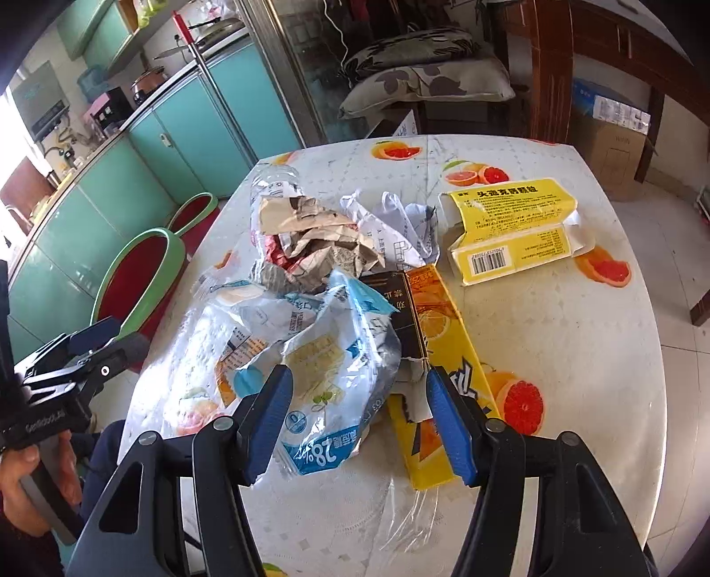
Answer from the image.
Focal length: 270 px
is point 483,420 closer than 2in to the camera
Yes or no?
No
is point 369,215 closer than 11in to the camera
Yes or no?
Yes
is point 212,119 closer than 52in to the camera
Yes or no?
Yes
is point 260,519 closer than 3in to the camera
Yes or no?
No
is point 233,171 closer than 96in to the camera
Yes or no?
Yes
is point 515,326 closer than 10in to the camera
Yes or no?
Yes
